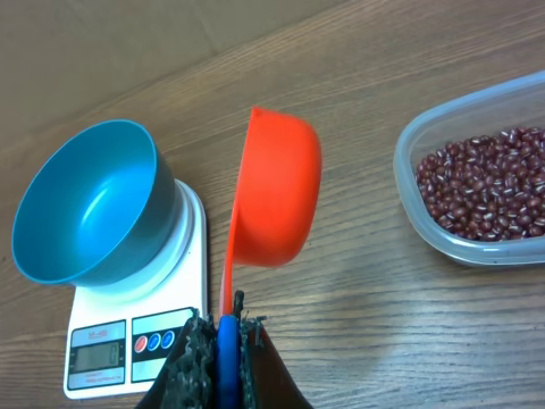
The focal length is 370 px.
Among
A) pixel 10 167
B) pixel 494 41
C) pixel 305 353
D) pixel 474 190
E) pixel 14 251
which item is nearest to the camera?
pixel 474 190

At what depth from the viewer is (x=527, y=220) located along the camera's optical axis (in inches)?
9.53

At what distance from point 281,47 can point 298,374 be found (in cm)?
39.3

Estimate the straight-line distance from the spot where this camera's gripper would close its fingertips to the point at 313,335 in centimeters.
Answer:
21.7

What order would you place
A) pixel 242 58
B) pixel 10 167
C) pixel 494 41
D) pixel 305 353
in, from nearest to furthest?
pixel 305 353 → pixel 494 41 → pixel 242 58 → pixel 10 167

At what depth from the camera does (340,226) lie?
334mm

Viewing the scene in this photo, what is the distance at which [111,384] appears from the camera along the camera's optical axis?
1.031 feet

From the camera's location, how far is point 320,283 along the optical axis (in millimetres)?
314

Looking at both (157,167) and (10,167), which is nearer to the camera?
(157,167)

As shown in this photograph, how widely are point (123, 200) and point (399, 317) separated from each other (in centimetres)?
28.8

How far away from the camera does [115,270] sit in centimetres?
29.3

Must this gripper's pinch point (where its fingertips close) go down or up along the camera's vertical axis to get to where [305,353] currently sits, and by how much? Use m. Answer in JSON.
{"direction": "down", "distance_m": 0.082}

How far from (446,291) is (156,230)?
228 millimetres

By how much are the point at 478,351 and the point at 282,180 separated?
216 mm

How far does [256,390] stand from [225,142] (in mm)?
392

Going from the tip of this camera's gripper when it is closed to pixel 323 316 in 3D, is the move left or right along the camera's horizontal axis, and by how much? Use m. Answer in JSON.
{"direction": "right", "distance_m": 0.050}

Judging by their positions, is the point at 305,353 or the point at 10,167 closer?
the point at 305,353

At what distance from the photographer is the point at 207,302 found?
1.080 ft

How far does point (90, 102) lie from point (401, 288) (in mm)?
546

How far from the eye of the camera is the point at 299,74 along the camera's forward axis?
1.471 ft

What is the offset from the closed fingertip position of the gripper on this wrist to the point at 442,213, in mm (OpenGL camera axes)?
(124, 29, -168)

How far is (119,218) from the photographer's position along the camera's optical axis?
1.233 ft

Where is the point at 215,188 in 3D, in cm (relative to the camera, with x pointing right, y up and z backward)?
(-6.4, 1.8, -40.5)

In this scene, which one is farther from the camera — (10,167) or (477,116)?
(10,167)

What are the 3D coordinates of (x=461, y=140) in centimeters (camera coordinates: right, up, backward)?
(14.0, 4.8, -28.9)

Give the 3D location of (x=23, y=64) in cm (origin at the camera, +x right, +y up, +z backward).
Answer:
(-37.3, 21.1, -51.2)

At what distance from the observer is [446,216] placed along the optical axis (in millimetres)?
259
